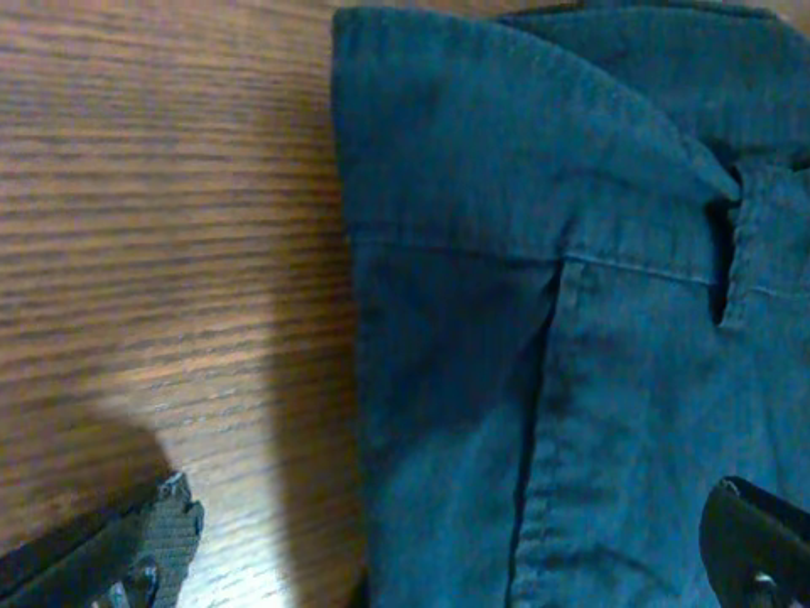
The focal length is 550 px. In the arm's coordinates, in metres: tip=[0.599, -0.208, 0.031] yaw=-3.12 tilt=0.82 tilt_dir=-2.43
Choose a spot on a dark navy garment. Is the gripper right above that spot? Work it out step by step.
Dark navy garment: at (599, 200)
Spot straight below the gripper: (422, 494)
Offset right in the picture: about 0.039 m
Offset up in the picture: about 0.059 m
Picture right, in the arm's axes = (cos(yaw), sin(yaw)) = (cos(-3.12), sin(-3.12)) = (-1.000, -0.022)
Picture up, in the arm's axes = (-sin(yaw), cos(yaw)) = (0.022, -1.000)
Move = offset right * picture right + offset up * picture up = 0.039 * (-1.000, -0.022) + 0.059 * (0.022, -1.000) = (-0.038, -0.060) m
Goal = tip + move = (0.599, -0.208) + (-0.038, -0.060) = (0.561, -0.268) m
Distance to move = sqrt((-0.038)^2 + (-0.060)^2) = 0.071 m
Lined up (within 0.02 m)? 0.071 >= 0.02, so no
